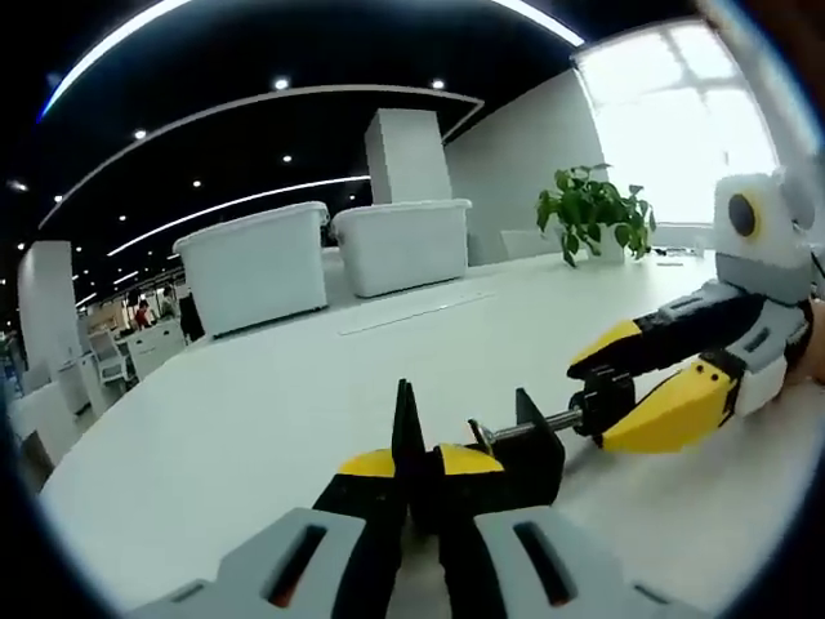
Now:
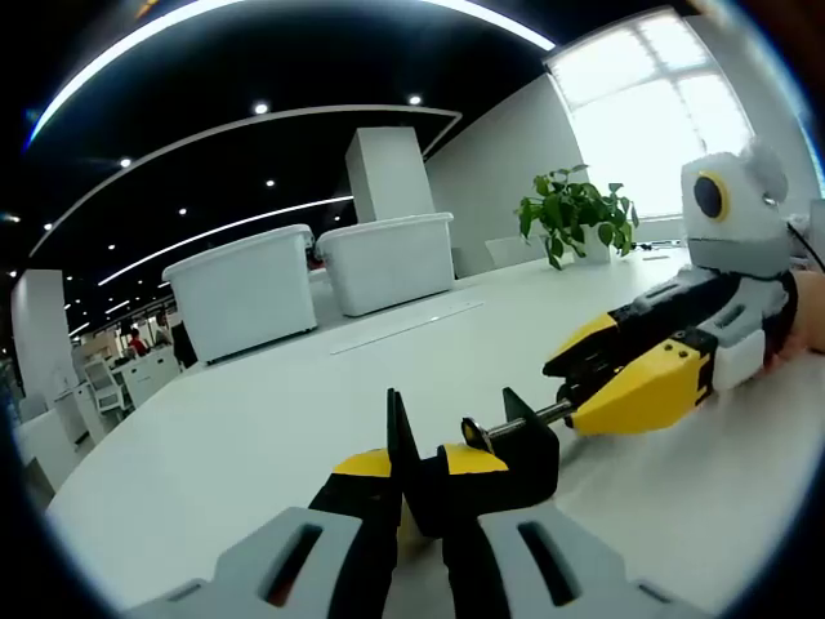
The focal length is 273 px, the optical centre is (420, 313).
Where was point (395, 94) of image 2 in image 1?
[417, 77]
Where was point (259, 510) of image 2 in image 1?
[262, 493]
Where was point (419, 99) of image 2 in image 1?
[442, 84]
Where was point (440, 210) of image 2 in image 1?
[458, 196]
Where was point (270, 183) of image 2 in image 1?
[286, 159]
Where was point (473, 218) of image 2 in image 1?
[489, 206]
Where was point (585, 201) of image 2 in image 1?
[605, 201]
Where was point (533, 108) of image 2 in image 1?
[557, 102]
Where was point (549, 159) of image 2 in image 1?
[571, 154]
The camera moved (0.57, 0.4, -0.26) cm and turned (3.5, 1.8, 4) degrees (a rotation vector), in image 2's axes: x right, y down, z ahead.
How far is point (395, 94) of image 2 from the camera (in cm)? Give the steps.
Match in image 1: (417, 77)
Lens distortion: too large to triangulate
Estimated depth ~ 243.9 cm
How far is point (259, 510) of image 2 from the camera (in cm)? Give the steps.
Match in image 1: (262, 493)
Lens distortion: too large to triangulate
Estimated depth ~ 10.3 cm
